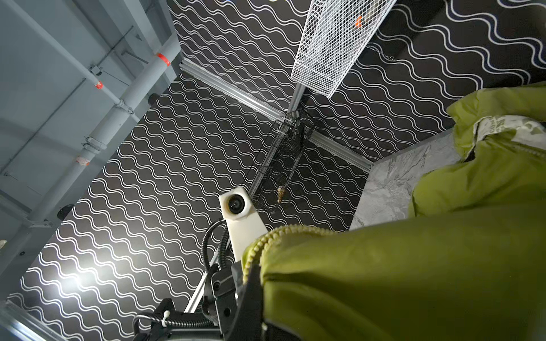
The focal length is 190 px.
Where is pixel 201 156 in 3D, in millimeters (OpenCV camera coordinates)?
(-257, -38, 794)

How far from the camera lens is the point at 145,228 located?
0.705 meters

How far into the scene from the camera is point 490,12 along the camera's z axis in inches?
12.31

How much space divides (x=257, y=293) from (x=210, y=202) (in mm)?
715

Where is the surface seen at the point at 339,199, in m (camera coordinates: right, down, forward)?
(0.322, 0.132, 0.806)

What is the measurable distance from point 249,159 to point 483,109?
25.75 inches

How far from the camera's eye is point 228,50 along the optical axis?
706 millimetres

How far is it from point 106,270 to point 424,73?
3.558ft

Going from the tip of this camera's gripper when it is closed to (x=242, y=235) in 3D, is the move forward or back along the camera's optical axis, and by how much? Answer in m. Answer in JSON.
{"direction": "forward", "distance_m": 0.113}

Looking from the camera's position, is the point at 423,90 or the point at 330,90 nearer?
the point at 330,90

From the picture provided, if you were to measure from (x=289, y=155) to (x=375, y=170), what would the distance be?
1.104ft

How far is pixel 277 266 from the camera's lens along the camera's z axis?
0.089 meters

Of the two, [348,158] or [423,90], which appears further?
[348,158]

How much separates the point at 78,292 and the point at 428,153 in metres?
1.147

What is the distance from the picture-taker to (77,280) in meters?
0.645

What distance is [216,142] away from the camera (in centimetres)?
81.7

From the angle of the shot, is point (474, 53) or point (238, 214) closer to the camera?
point (238, 214)

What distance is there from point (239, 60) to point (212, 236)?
62.9 cm

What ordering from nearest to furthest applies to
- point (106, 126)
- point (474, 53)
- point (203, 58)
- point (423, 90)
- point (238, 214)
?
point (238, 214), point (474, 53), point (423, 90), point (203, 58), point (106, 126)

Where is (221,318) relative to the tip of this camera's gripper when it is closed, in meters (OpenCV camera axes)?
(-0.037, 0.080, 0.079)

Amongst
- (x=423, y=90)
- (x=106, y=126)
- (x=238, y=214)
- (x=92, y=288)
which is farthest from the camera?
(x=106, y=126)

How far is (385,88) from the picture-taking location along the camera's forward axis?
52.2cm

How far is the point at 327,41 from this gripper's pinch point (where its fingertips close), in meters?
0.466

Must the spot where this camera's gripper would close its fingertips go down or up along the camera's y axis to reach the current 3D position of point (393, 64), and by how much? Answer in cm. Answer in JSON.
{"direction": "up", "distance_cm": 28.1}

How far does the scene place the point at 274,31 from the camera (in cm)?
54.9

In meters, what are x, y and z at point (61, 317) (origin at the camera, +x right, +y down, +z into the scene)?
(-0.654, 0.462, 0.618)

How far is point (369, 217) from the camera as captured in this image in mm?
621
